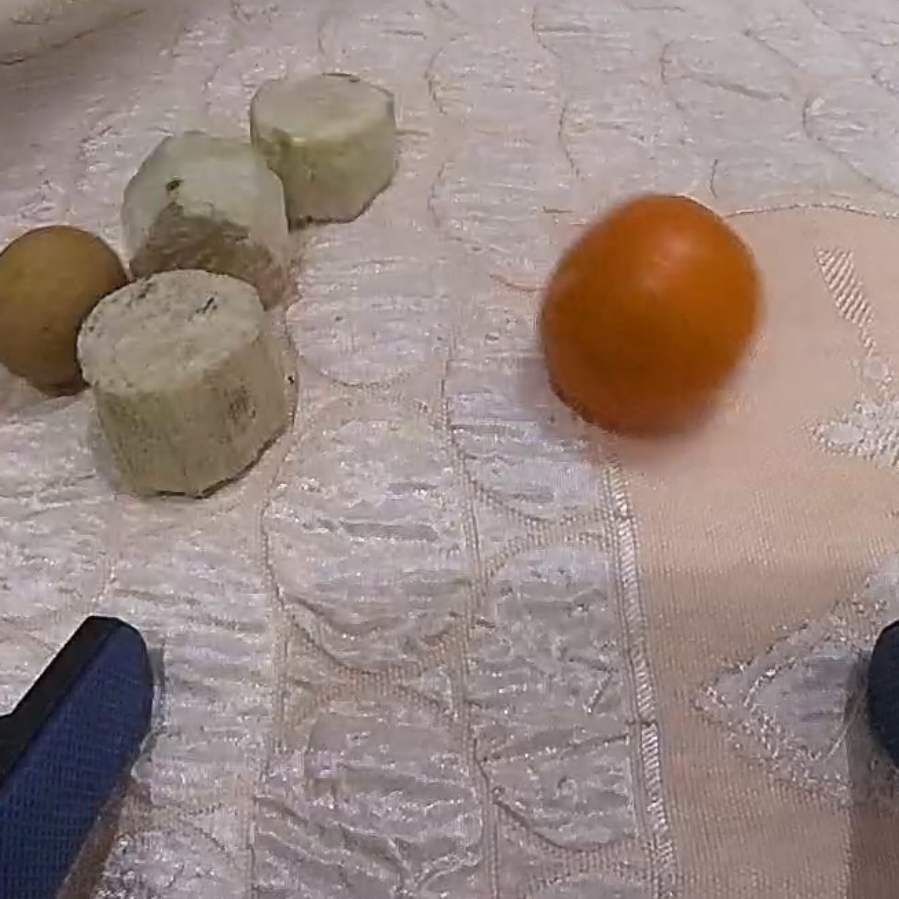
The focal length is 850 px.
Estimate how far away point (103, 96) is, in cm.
19.4
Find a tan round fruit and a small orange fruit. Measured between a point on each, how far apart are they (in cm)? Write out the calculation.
Tan round fruit: at (46, 283), depth ≈ 12.7 cm
Small orange fruit: at (648, 314), depth ≈ 11.1 cm
Offset in the image plane ≈ 9.6 cm
Depth offset = 12.7 − 11.1 = 1.6 cm
Distance = √(offset in the image plane² + depth offset²) = √(9.6² + 1.6²) = 9.7 cm
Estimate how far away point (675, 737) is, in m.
0.10
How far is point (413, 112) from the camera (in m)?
0.18
